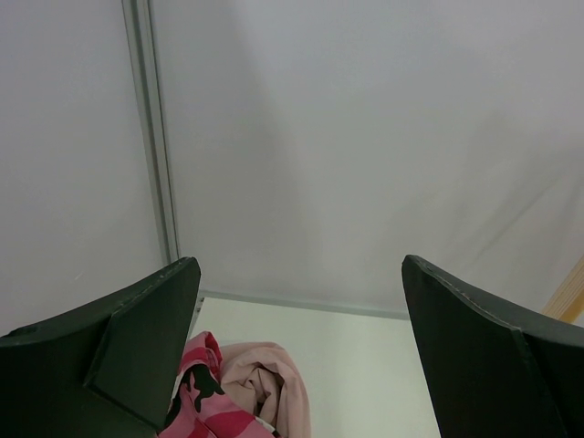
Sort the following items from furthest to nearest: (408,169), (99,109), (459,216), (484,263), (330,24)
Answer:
(484,263) > (459,216) > (408,169) > (330,24) > (99,109)

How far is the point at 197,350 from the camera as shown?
1.336 ft

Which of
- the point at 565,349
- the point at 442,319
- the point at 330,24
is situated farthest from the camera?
the point at 330,24

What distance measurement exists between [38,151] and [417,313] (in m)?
0.387

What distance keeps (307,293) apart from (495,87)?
51.8 centimetres

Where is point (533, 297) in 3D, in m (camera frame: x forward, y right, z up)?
(0.752, 0.504, -0.165)

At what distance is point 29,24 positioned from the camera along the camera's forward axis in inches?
12.63

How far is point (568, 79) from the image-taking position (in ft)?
1.668

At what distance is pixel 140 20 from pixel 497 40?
49.1 cm

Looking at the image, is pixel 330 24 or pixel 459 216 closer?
pixel 330 24

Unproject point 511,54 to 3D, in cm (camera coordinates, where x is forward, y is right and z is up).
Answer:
(49.3, 30.0, 23.1)

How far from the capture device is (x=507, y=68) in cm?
50.4

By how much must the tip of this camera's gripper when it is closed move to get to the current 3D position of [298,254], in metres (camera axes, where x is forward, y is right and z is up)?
(0.572, 0.003, -0.051)

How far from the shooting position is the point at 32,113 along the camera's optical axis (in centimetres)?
33.7

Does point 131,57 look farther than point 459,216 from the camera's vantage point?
No

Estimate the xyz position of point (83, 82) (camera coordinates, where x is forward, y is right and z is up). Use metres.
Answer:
(0.404, -0.244, 0.157)

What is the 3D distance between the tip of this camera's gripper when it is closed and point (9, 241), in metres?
0.323

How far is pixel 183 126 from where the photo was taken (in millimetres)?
582

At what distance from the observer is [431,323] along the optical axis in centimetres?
11.5

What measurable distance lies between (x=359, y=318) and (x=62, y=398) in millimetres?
737

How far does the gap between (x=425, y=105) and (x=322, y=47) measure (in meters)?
0.178

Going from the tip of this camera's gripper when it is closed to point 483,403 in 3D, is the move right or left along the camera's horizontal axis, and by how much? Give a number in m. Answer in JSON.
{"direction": "right", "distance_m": 0.043}

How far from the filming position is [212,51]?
0.516 metres

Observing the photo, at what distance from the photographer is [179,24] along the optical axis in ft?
1.635

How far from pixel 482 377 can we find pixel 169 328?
0.092 meters

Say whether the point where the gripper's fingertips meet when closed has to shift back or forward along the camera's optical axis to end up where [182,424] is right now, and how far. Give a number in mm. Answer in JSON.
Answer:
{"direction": "forward", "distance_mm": 235}

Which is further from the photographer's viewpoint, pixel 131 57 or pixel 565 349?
pixel 131 57
